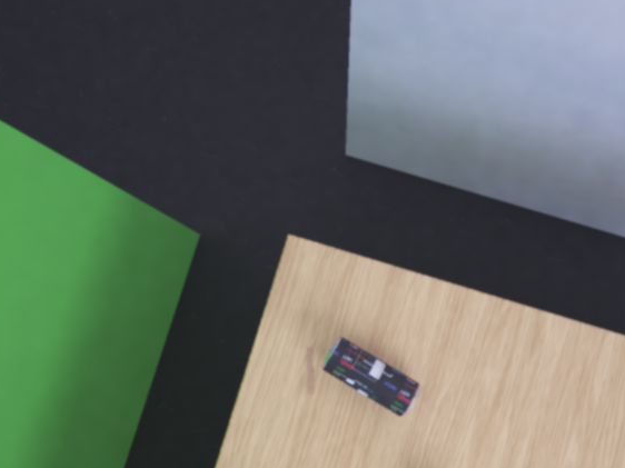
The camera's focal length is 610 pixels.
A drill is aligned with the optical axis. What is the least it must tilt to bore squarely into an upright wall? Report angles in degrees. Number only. 82
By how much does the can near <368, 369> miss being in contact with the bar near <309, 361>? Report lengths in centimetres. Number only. 1.6
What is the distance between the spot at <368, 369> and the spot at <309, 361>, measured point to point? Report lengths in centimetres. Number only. 9.5
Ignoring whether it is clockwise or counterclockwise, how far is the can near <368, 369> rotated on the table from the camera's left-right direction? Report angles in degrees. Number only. 31
